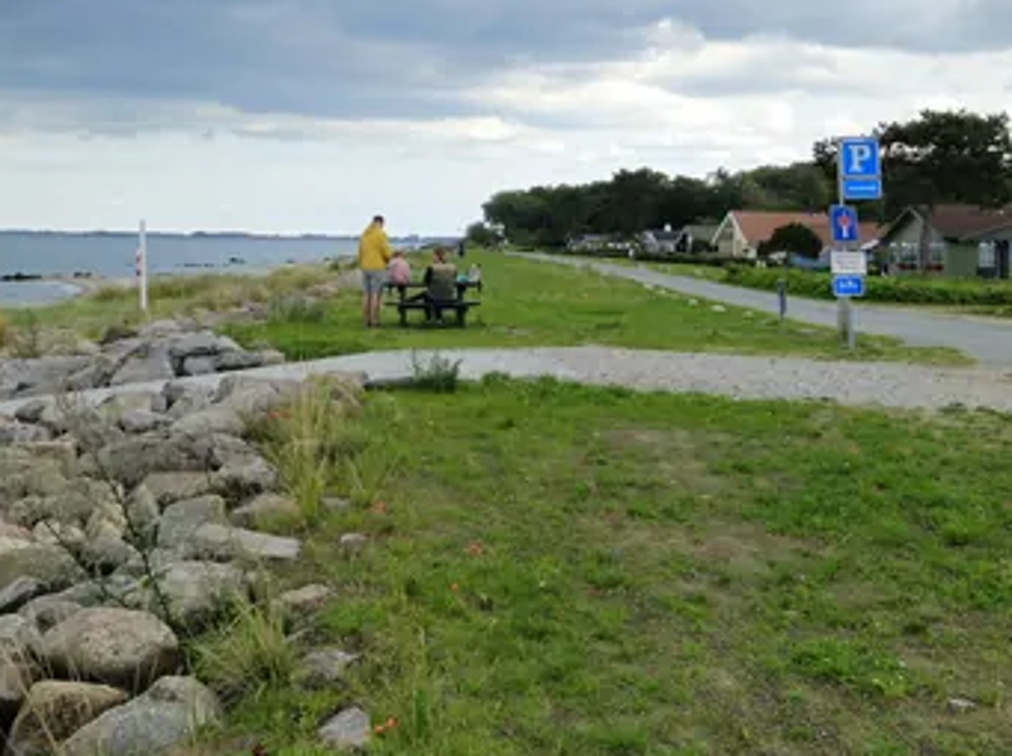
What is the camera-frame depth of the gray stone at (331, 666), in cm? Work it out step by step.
Edges: (294, 672), (359, 661)
Real size parallel to the image plane ≈ 29.9 cm
Size in pixels = √((359 - 294)² + (672 - 661)²) = 66 px
Focal length ≈ 1100 px
Distance from the camera = focal length · real size / size in pixels = 1100 · 29.9 / 66 = 498.3 cm
